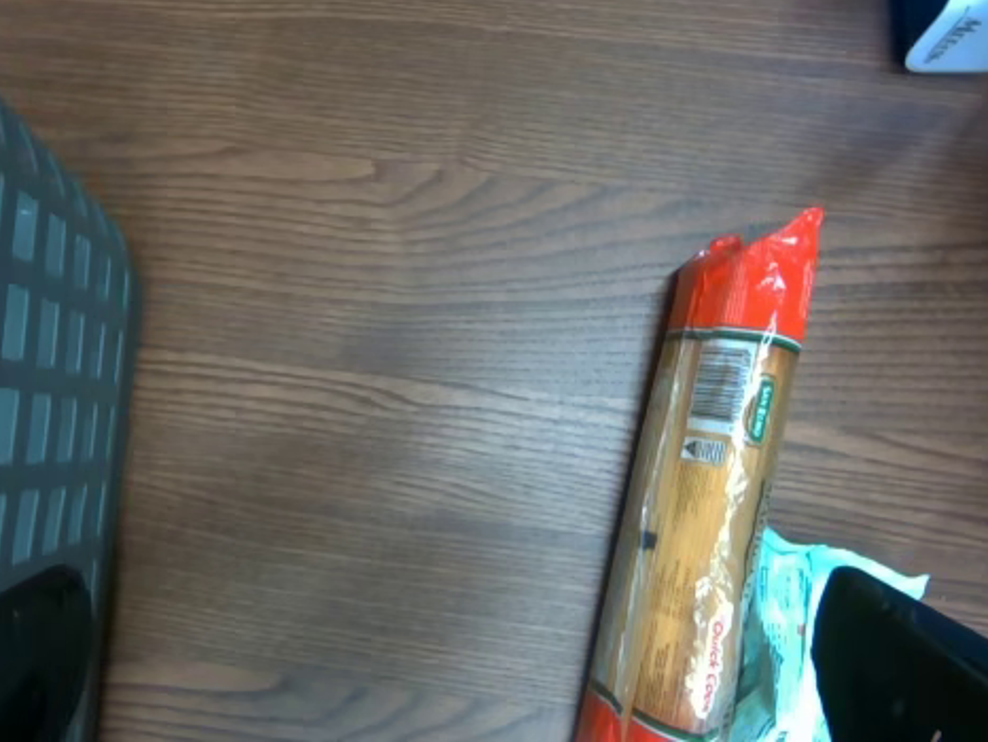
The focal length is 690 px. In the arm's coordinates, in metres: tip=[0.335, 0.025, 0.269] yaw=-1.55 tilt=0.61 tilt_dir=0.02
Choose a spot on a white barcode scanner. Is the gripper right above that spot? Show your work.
White barcode scanner: pixel (974, 24)
Spot straight below the gripper: (438, 505)
Gap right in the image: about 0.276 m
Gap up in the image: about 0.248 m
Image right, in the arm's axes = (cos(yaw), sin(yaw)) = (cos(-1.55), sin(-1.55)) = (0.021, -1.000)
Image up, in the arm's axes = (-sin(yaw), cos(yaw)) = (1.000, 0.021)
Move = gap right * image right + gap up * image up = 0.276 * (0.021, -1.000) + 0.248 * (1.000, 0.021) = (0.254, -0.271) m
Goal = tip + move = (0.335, 0.025) + (0.254, -0.271) = (0.589, -0.246) m
Distance to move = sqrt(0.254^2 + (-0.271)^2) = 0.371 m
Lined up (within 0.02 m)? 0.371 >= 0.02, so no
